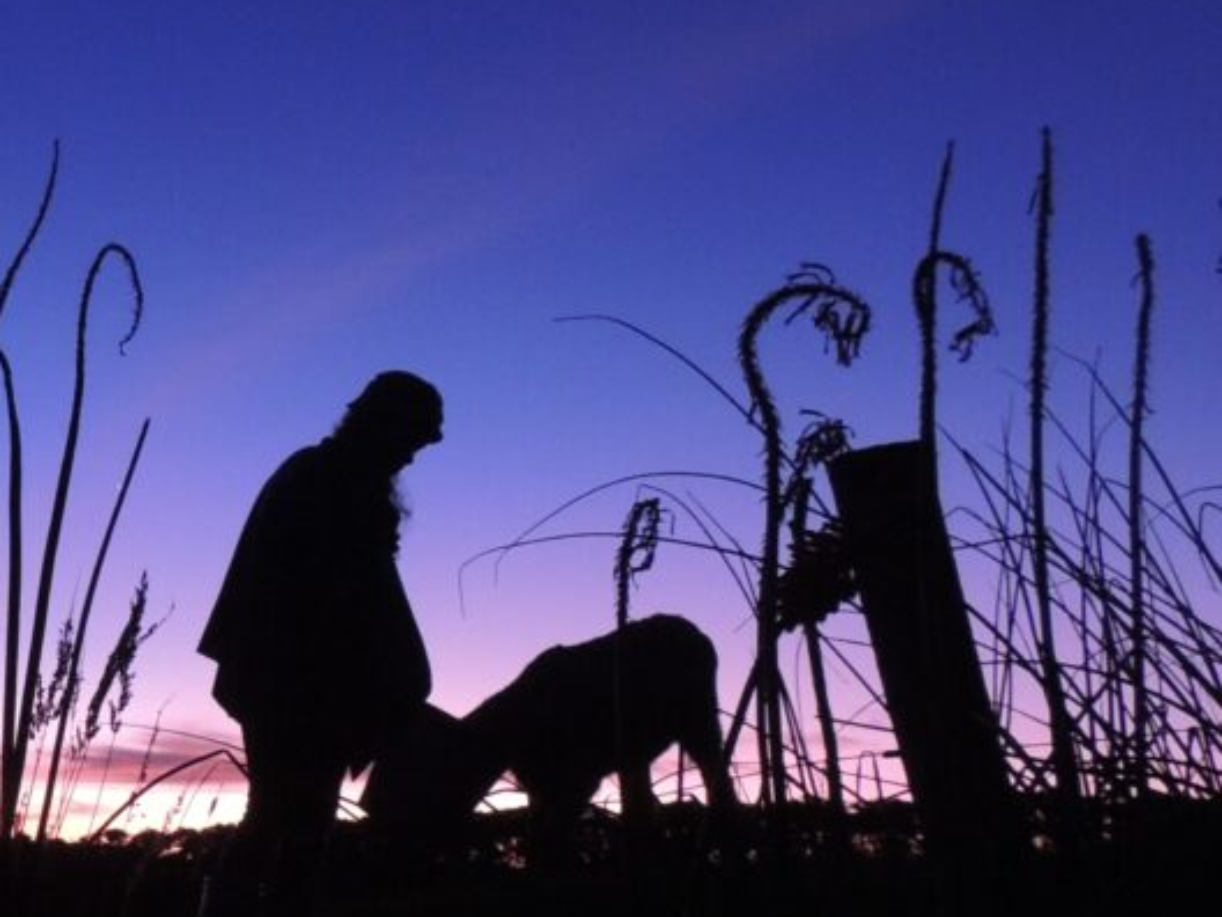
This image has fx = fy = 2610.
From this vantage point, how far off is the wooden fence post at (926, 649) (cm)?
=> 427.3 cm
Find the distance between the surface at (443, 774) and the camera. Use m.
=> 6.362 m
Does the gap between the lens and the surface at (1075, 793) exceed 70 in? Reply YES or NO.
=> YES
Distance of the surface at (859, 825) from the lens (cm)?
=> 447.3 cm
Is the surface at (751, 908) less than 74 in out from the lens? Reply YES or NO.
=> NO
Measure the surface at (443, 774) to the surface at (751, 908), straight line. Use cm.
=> 225.1 cm
